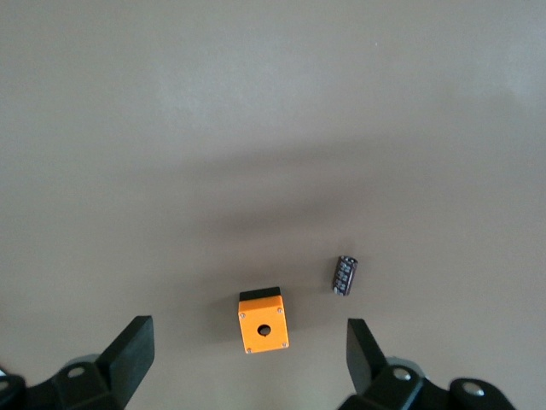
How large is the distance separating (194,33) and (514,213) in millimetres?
601

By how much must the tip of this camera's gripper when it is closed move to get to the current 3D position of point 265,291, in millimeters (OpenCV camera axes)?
(-6, 87, 404)

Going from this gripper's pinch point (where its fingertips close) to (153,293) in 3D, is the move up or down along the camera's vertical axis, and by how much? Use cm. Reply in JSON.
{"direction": "down", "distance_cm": 8.9}

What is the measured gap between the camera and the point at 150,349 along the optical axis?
149 mm

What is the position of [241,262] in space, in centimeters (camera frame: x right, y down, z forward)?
(-5.6, 9.5, 55.8)

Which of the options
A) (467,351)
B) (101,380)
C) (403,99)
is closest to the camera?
(101,380)

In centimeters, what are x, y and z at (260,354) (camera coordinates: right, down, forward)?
(-2.7, 27.5, 61.0)

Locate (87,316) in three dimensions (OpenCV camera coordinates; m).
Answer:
(-0.323, 0.189, 0.563)

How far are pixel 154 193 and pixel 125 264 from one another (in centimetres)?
13.2

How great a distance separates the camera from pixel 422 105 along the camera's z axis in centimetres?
51.2

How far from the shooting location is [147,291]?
1.835 feet

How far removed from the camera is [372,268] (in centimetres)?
58.0

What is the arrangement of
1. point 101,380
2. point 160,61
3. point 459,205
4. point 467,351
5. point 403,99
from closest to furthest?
point 101,380 < point 160,61 < point 403,99 < point 459,205 < point 467,351

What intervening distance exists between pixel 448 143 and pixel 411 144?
62mm

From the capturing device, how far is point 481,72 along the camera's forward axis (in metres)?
0.505

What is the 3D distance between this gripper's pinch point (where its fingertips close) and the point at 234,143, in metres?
0.380

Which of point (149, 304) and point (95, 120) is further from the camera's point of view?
point (149, 304)

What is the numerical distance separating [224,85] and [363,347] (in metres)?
0.441

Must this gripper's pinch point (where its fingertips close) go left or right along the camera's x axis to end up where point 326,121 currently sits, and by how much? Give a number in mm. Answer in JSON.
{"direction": "right", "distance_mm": 89}

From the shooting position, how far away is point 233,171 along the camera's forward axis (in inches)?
20.35

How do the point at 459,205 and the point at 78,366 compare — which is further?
the point at 459,205

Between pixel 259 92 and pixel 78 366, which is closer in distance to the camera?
pixel 78 366

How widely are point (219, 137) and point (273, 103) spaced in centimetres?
9.5

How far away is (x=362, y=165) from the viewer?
1.738ft

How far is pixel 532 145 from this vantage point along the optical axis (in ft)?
1.780

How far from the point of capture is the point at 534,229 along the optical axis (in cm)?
58.3

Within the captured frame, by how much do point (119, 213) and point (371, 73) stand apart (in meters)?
0.445
